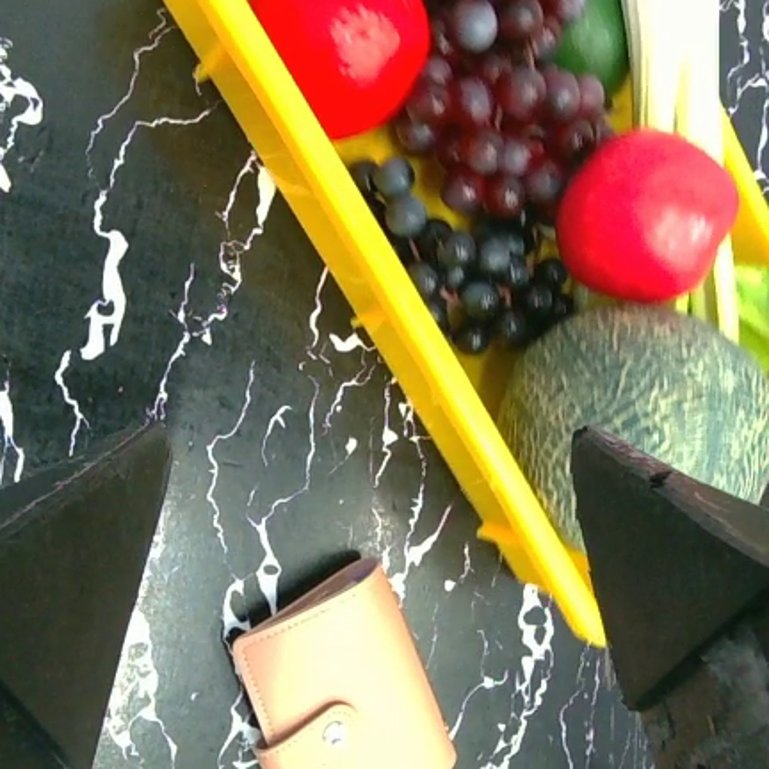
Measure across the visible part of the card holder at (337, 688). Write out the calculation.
Physical span ≈ 7.4 cm
Edge pixels: (258, 720), (417, 659)
Span in the image = sqrt((417 - 258)^2 + (720 - 659)^2) = 170 px
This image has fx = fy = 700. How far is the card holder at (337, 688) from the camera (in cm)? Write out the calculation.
Depth = focal length * physical span / span in the image = 700 * 7.4 / 170 = 30.5 cm
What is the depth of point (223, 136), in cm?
30.4
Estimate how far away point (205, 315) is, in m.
0.29
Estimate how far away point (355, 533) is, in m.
0.32
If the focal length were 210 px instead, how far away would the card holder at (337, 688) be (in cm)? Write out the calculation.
Depth = focal length * physical span / span in the image = 210 * 7.4 / 170 = 9.1 cm
